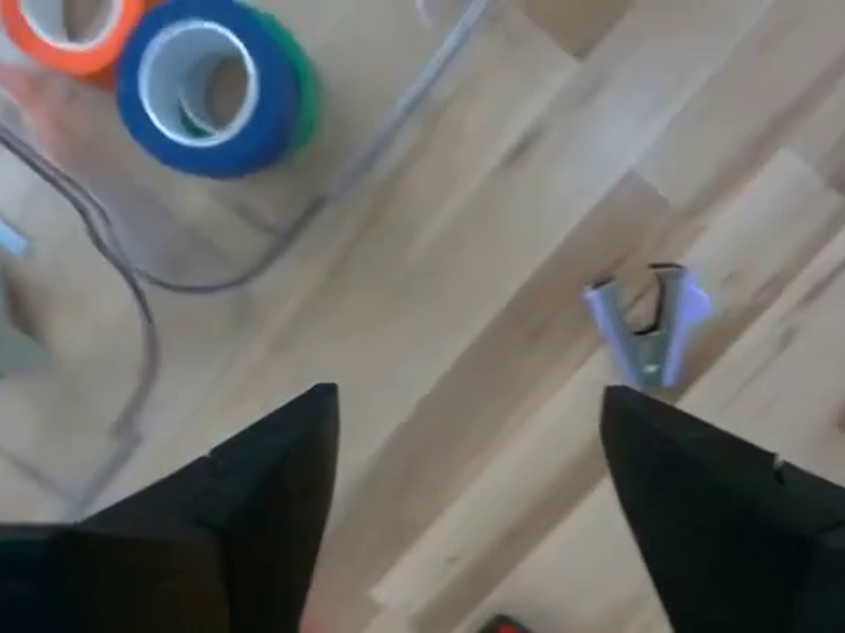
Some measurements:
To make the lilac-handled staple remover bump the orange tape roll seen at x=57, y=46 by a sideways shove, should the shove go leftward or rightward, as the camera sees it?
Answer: Leftward.
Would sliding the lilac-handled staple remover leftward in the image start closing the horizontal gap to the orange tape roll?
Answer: Yes.
